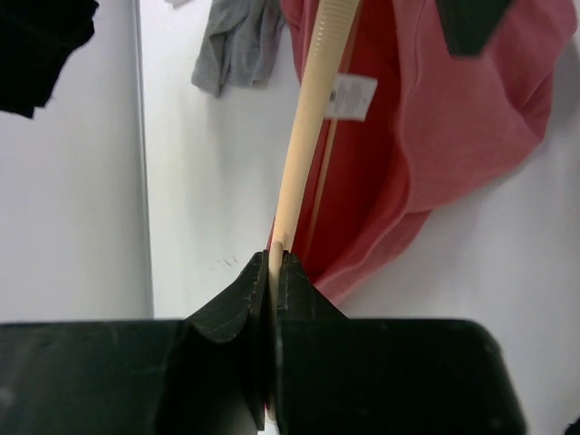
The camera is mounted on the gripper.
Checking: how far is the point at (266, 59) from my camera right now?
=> Depth: 520 mm.
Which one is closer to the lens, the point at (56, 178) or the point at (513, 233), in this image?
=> Closer: the point at (513, 233)
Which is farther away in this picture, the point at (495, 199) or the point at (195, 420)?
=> The point at (495, 199), by depth.
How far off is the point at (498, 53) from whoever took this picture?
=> 297 mm.
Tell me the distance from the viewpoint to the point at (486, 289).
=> Approximately 380 mm.
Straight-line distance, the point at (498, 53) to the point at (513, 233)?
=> Around 177 mm.
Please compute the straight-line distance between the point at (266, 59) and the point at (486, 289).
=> 420 mm or so.
